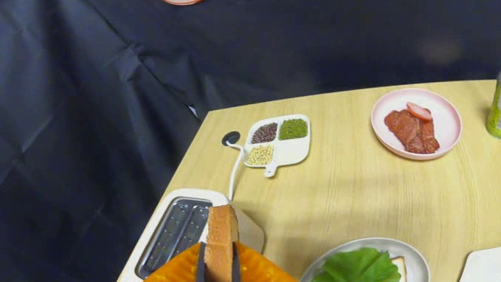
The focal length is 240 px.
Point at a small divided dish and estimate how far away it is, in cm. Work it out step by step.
Position in the image: (273, 153)
Edge pixels: (245, 152), (310, 140)
Apparent span = √((310 - 245)² + (152 - 140)²) = 66 px
Actual span ≈ 15.8 cm
Depth = focal length × actual span / apparent span = 240 × 15.8 / 66 = 57.5 cm
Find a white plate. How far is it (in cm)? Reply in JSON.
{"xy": [387, 245], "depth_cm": 26.2}
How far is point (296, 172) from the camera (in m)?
0.49
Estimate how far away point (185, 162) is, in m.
0.71
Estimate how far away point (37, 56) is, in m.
0.65
